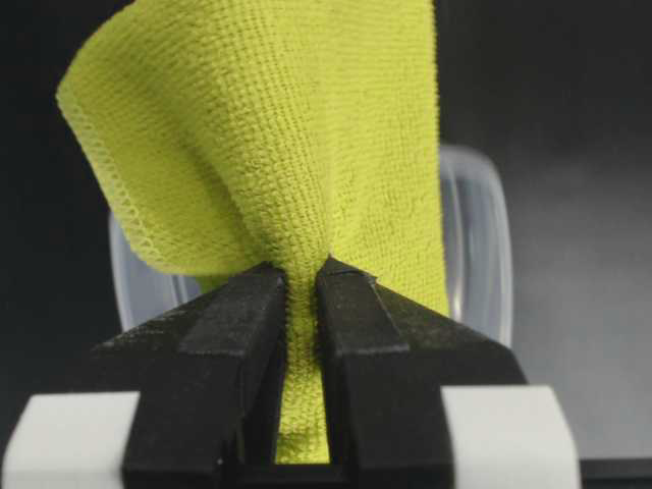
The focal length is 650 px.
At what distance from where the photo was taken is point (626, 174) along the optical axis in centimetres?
40.0

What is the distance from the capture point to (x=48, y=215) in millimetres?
388

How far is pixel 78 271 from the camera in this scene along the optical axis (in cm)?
39.6

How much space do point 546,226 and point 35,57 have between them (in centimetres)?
32.2

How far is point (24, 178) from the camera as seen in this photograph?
0.383 metres

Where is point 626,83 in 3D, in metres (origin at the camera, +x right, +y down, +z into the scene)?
(0.186, -0.094, 0.385)

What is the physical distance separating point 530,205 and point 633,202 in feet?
0.214

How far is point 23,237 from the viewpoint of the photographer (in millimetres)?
390

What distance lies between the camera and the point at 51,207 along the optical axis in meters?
0.387

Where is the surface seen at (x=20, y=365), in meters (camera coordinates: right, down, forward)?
(-0.187, 0.079, 0.411)

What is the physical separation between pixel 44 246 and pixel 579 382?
35.8 centimetres

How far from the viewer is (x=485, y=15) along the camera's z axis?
0.372 meters

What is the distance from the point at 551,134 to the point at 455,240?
8.7 cm

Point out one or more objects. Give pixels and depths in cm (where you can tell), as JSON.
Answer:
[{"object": "container", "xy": [479, 256], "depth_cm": 38.7}, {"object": "yellow towel", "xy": [296, 153]}]

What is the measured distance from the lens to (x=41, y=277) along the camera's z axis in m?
0.396
